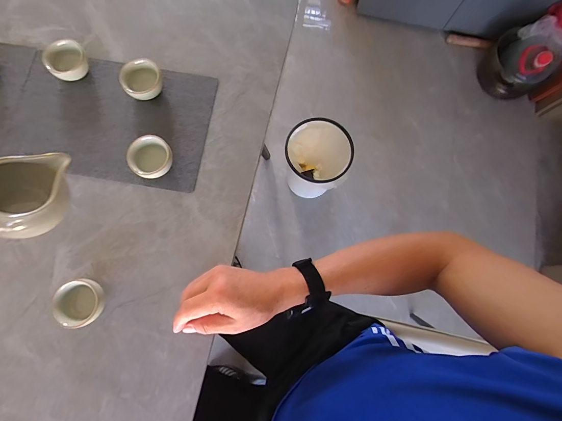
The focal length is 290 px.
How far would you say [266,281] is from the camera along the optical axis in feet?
1.252

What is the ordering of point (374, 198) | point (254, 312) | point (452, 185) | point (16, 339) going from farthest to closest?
point (452, 185)
point (374, 198)
point (16, 339)
point (254, 312)

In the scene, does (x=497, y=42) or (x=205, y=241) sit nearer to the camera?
(x=205, y=241)

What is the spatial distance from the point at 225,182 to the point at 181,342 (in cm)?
23.4

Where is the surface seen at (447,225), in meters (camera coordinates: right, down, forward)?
(0.740, 0.065, 1.300)

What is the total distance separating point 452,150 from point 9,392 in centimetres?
158.8

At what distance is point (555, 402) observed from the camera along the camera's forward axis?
0.647 feet

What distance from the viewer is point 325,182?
37.87 inches

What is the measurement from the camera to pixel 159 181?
17.48 inches

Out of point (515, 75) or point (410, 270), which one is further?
point (515, 75)

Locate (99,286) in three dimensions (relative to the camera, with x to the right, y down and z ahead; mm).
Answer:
(-244, 101, 392)

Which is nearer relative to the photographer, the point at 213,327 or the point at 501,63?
the point at 213,327

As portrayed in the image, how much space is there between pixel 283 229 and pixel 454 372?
0.935 m

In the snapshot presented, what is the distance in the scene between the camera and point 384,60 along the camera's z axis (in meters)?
1.371

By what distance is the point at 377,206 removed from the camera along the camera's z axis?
1.192m

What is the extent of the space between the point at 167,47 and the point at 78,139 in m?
0.207

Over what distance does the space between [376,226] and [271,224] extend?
430 mm

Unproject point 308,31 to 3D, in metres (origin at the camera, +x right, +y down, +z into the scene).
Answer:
(0.121, -0.793, 1.299)

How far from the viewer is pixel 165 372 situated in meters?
0.394

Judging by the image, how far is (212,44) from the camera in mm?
493

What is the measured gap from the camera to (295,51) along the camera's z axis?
4.355ft

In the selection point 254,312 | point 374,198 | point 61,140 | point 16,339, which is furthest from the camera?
point 374,198

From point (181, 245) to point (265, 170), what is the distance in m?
0.850
